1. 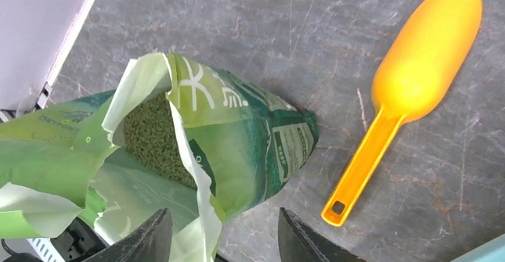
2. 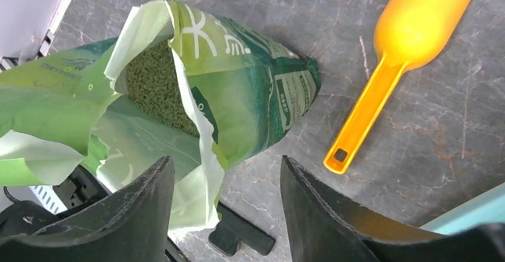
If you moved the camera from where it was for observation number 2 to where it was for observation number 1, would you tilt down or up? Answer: Up
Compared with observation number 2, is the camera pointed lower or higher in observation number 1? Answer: Higher
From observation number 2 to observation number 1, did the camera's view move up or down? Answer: Up
